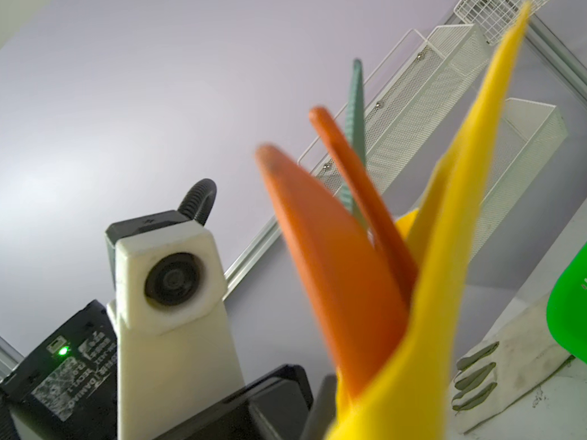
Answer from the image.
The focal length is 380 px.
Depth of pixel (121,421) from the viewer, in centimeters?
16.7 centimeters
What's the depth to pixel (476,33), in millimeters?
497 millimeters
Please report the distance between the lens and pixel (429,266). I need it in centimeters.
5.6 centimeters
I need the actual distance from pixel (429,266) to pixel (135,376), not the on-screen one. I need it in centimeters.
13.9 centimeters
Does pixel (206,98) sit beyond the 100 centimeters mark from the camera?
No
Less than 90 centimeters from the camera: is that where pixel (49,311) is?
Yes
